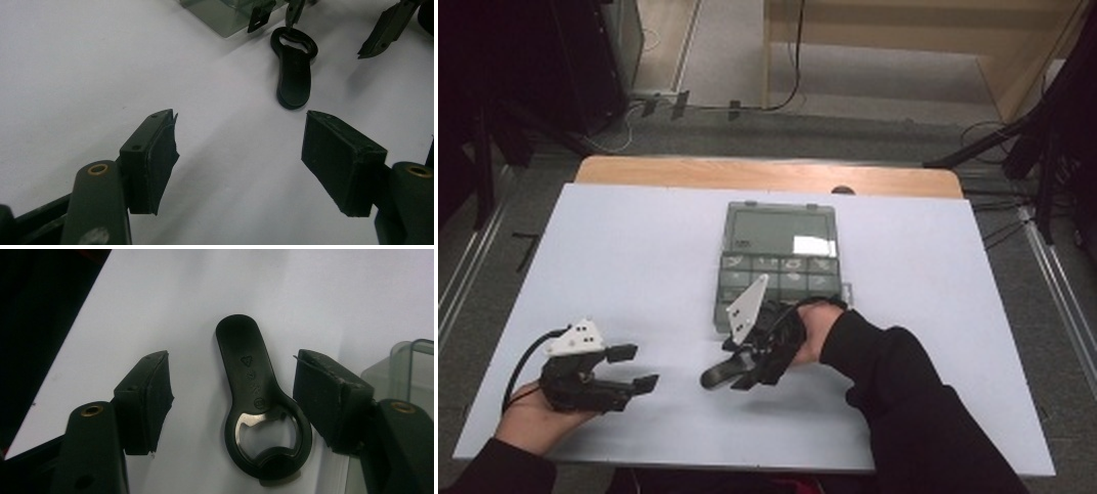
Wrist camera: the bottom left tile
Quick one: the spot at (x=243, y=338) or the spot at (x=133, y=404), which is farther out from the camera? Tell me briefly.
The spot at (x=243, y=338).
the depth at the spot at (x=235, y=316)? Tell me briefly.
About 5.4 inches.
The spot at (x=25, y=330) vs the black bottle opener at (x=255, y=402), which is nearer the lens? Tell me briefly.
Going with the black bottle opener at (x=255, y=402).
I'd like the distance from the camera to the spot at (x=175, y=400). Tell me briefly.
I'd estimate 5.3 inches.
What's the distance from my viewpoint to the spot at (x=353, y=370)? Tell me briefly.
Maybe 5.1 inches.
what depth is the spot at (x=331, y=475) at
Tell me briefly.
4.5 inches.
